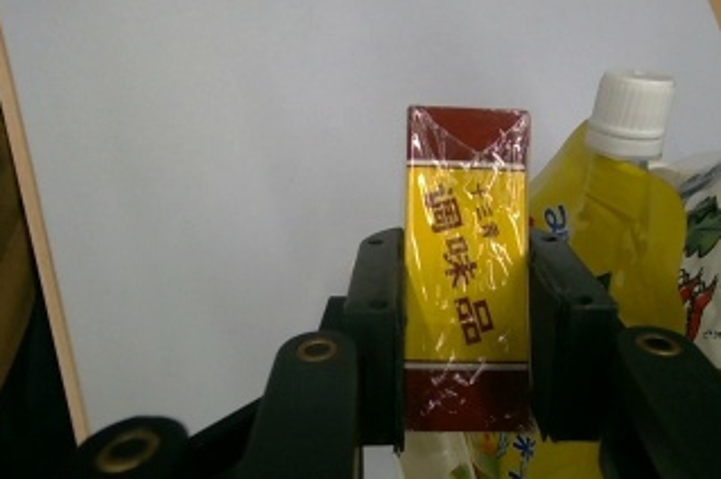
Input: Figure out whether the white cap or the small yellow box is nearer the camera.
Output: the small yellow box
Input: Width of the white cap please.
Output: 1.9 cm
